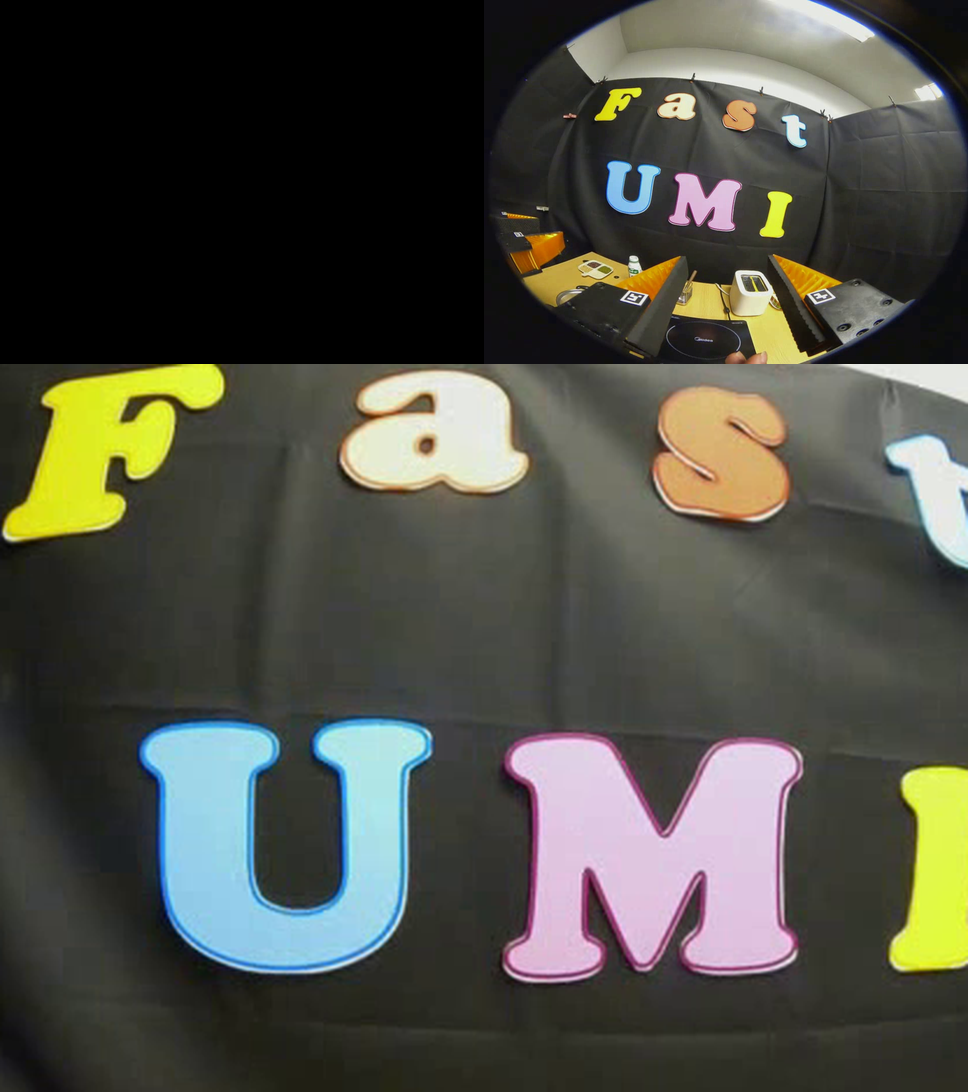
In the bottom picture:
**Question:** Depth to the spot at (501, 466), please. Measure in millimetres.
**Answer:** 934 millimetres

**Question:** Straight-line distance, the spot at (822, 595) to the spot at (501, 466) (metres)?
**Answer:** 0.462 metres

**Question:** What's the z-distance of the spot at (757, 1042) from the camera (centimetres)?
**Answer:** 74.9 centimetres

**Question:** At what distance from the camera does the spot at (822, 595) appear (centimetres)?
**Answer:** 91.1 centimetres

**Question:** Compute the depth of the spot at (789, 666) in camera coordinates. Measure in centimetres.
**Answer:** 88.0 centimetres

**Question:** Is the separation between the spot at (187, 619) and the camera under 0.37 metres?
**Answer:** Nope

